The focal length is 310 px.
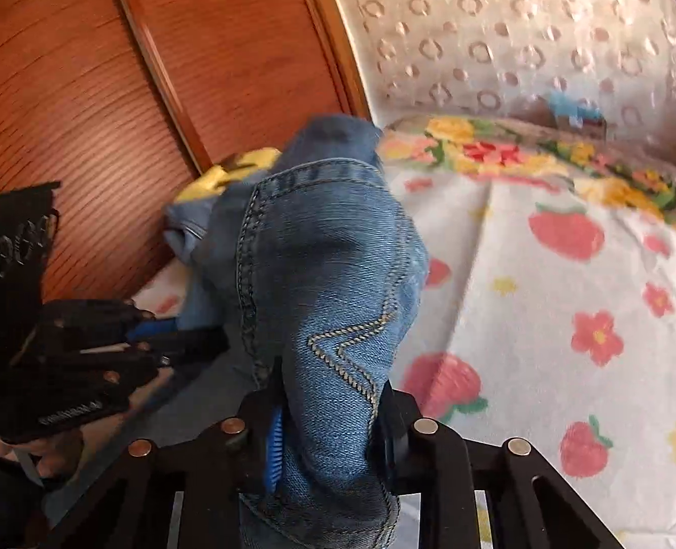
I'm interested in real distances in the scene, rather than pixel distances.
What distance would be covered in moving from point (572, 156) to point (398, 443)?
122.3 cm

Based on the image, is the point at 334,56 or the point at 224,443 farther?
the point at 334,56

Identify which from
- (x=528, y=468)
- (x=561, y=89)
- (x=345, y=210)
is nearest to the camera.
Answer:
(x=528, y=468)

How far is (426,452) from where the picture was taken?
0.073m

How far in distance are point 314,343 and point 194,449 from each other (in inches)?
1.88

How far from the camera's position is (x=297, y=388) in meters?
0.090

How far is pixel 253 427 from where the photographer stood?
0.078 m

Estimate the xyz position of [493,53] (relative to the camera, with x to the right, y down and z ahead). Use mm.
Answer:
(911, -1293, 1309)

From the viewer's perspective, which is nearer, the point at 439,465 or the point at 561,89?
the point at 439,465

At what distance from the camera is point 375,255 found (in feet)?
0.354

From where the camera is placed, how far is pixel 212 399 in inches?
6.60

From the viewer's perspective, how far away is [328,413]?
0.283ft

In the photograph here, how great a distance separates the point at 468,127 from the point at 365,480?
1.338m

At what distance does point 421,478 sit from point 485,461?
0.019 meters

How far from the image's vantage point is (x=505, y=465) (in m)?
0.063

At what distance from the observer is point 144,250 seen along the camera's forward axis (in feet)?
2.291

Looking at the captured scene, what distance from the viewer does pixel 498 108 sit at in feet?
5.072

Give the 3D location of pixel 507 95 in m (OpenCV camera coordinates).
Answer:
(1.021, -1.089, 1.446)

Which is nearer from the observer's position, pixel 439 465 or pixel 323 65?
pixel 439 465

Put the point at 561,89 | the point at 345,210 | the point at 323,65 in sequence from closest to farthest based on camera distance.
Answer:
1. the point at 345,210
2. the point at 323,65
3. the point at 561,89

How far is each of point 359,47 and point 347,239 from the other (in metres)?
2.279

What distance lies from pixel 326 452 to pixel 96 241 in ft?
2.548

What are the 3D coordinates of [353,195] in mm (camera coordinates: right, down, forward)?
(6, -29, 111)
